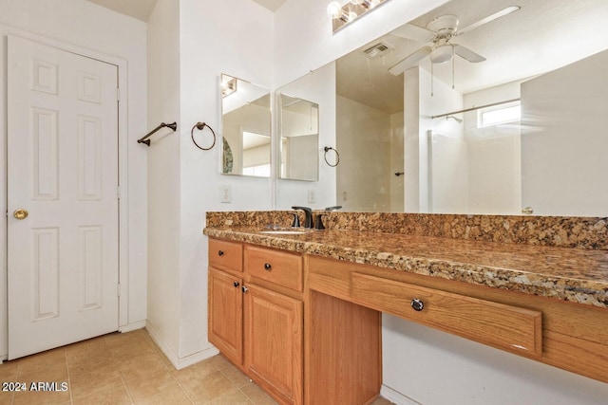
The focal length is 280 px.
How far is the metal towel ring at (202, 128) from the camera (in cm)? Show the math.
Edges: (203, 121), (203, 150)
Actual span ≈ 18.8 cm
Span in the image = 150 - 121 = 29 px
Distance = focal length * actual span / span in the image = 280 * 18.8 / 29 = 181.5 cm
